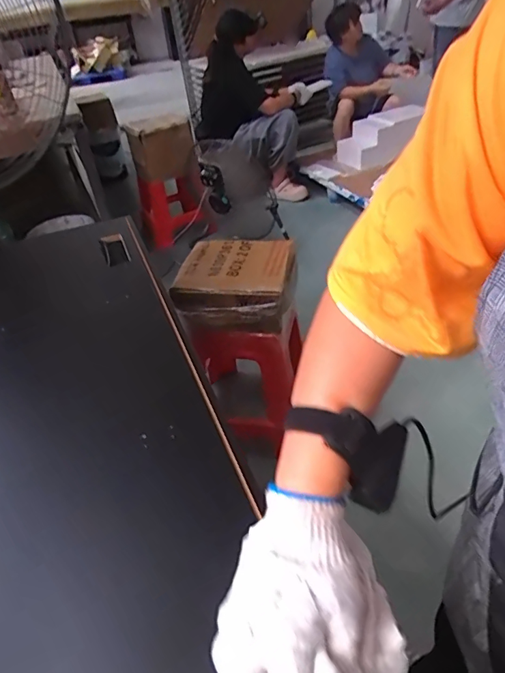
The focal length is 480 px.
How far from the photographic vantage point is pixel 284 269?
126.1cm

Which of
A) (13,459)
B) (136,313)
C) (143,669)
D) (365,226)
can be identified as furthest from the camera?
(136,313)

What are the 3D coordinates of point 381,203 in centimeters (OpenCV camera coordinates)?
(9.1, -9.3, 33.6)

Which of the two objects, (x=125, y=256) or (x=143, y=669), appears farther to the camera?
(x=125, y=256)

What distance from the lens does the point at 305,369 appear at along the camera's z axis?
38.7 cm

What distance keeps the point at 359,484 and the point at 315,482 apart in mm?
45

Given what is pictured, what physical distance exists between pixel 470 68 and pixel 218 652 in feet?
1.279

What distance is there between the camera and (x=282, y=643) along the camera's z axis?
30.1 cm

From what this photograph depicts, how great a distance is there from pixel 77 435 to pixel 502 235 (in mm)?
953

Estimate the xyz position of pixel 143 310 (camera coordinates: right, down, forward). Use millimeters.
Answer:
(-250, -59, 1098)

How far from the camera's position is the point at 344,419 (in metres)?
0.353

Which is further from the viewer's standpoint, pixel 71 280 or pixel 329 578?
pixel 71 280

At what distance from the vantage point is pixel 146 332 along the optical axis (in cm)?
111.3

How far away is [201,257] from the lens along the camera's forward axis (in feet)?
4.596

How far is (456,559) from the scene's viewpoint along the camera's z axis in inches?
22.38

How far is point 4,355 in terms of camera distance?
0.924 meters

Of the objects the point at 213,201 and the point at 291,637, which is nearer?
the point at 291,637

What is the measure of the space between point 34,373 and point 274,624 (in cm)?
81.4

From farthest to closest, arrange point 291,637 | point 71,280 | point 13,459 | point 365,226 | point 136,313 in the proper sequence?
point 136,313
point 71,280
point 13,459
point 365,226
point 291,637

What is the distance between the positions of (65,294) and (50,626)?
59.8 centimetres

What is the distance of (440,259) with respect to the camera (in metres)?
0.309

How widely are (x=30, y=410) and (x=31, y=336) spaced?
0.149 meters

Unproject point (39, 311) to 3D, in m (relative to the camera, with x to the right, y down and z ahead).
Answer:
(-0.425, -0.050, 0.953)
